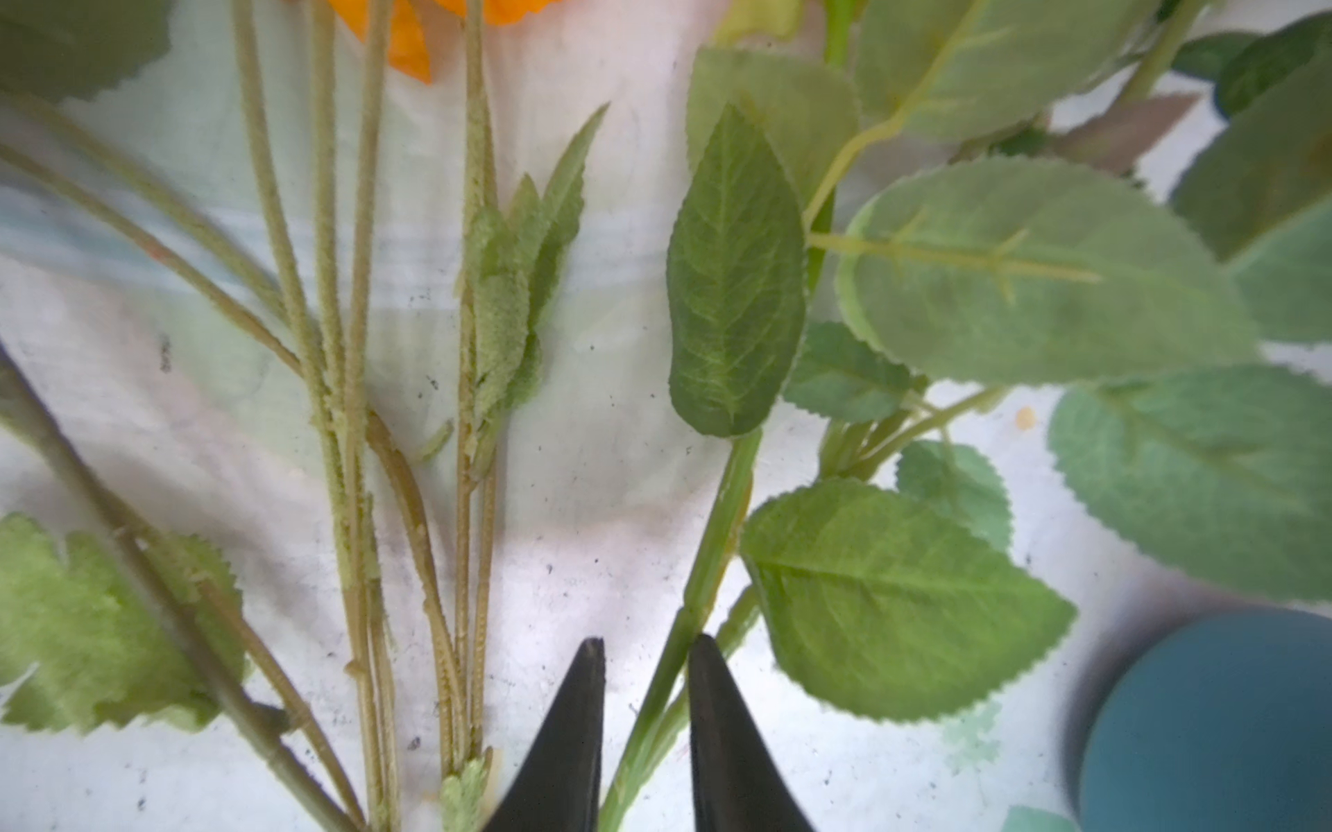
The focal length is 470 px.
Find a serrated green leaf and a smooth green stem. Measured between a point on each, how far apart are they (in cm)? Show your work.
Serrated green leaf: at (904, 613), depth ~ 7.4 cm
Smooth green stem: at (1172, 30), depth ~ 9.0 cm
Gap in the image plane ~ 11.6 cm
Depth gap = 9.0 - 7.4 = 1.6 cm
Straight-line distance = sqrt(gap in the image plane**2 + depth gap**2) = sqrt(11.6**2 + 1.6**2) = 11.7 cm
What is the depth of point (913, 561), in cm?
7.6
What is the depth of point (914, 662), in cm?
7.2
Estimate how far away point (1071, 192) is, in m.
0.068
